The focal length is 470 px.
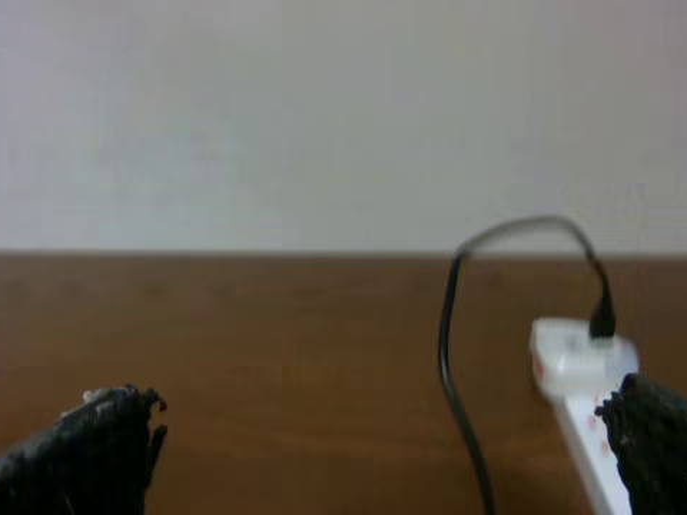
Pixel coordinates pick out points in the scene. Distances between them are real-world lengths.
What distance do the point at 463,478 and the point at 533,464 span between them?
0.051 metres

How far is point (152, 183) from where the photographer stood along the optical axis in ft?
2.140

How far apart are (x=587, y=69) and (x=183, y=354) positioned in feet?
1.766

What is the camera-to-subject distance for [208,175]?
63.6 centimetres

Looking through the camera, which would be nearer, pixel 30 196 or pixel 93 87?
pixel 93 87

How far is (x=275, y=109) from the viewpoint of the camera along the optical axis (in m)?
0.586

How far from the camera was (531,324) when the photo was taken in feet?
1.508

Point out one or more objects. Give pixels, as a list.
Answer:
- cable (444, 351)

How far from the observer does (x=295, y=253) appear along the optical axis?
2.160 ft

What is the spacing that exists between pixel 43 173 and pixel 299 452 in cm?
57.2

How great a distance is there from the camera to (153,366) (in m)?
0.446

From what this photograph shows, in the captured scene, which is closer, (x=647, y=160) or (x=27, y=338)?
(x=27, y=338)

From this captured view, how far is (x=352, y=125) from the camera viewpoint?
581 mm

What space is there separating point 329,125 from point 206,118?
15.9 centimetres

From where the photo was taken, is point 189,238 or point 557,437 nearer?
point 557,437

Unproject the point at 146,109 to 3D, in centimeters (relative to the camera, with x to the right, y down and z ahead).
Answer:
(-25.2, -19.1, 60.9)

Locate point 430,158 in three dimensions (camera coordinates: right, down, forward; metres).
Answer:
(0.111, -0.126, 0.585)

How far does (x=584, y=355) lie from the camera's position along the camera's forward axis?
0.330 m
